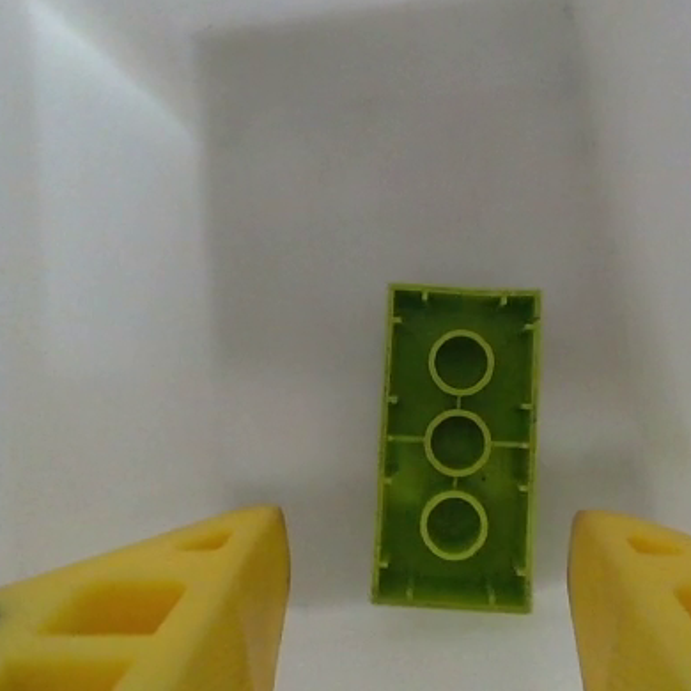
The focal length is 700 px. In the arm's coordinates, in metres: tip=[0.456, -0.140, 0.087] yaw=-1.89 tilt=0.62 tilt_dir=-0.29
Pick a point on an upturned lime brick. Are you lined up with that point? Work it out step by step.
Upturned lime brick: at (458, 470)
Where the gripper would land if lowered vertically: (432, 497)
Error right in the image ≈ 0.005 m
Error up in the image ≈ 0.006 m
Image right, in the arm's axes = (cos(yaw), sin(yaw)) = (cos(-1.89), sin(-1.89)) = (-0.314, -0.949)
Image up, in the arm's axes = (-sin(yaw), cos(yaw)) = (0.949, -0.314)
Move = error right × image right + error up × image up = 0.005 × (-0.314, -0.949) + 0.006 × (0.949, -0.314) = (0.004, -0.007) m
New position = tip + move = (0.456, -0.140) + (0.004, -0.007) = (0.460, -0.147) m
Length of the move = √(0.004² + (-0.007)²) = 0.008 m
Lined up (within 0.02 m)? 0.008 < 0.02, so yes
